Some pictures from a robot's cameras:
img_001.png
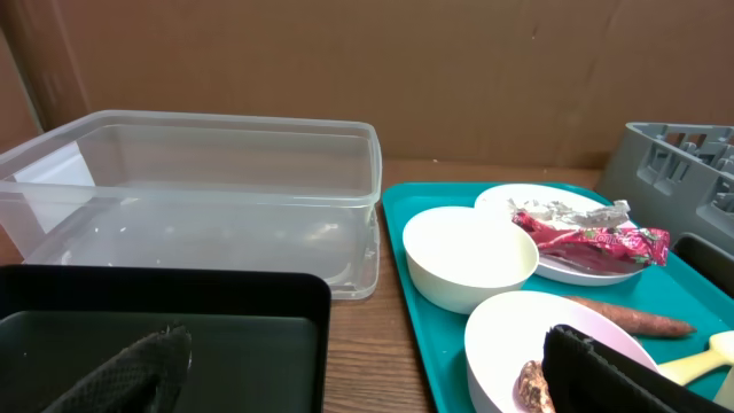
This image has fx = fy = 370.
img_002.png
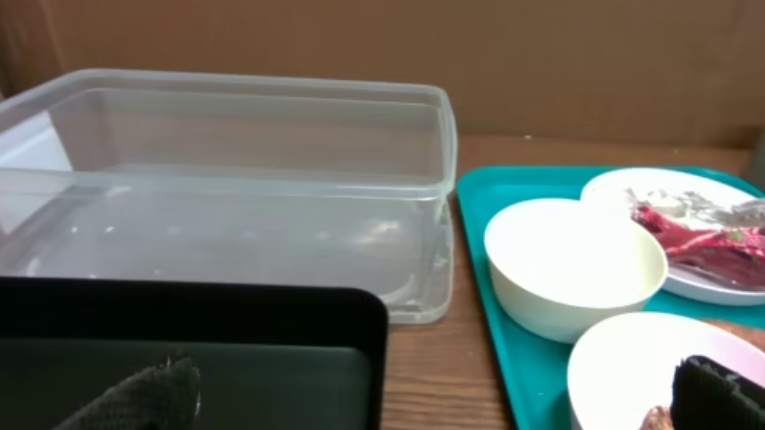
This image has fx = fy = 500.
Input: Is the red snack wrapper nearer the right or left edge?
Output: right
